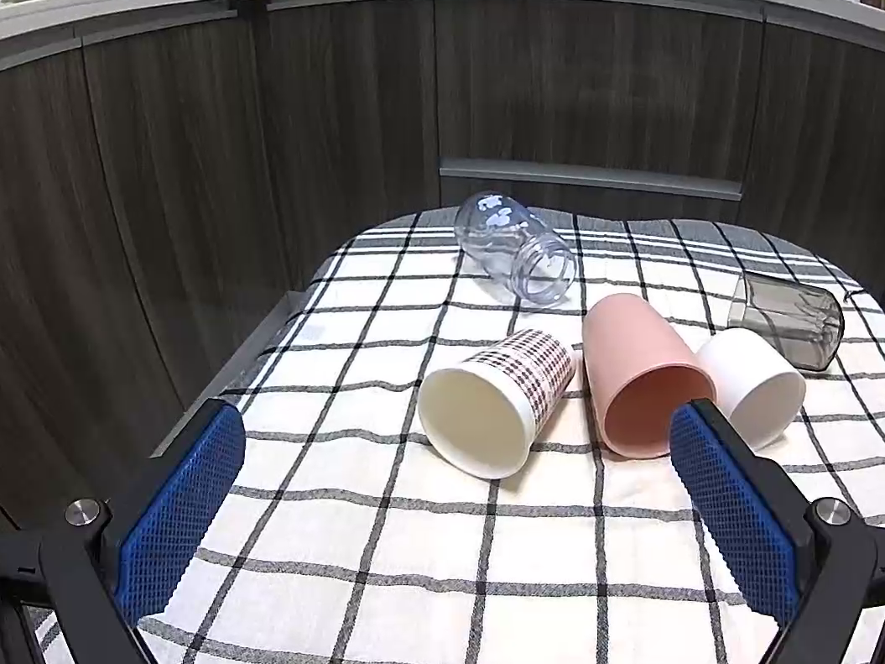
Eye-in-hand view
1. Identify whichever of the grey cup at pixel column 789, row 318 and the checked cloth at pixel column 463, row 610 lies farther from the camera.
the grey cup
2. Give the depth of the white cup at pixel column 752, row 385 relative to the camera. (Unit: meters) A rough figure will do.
0.25 meters
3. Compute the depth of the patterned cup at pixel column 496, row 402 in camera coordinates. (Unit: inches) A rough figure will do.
10 inches
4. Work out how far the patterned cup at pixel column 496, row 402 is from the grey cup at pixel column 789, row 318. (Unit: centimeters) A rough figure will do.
25 centimeters
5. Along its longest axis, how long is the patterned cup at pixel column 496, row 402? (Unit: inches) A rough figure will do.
4 inches
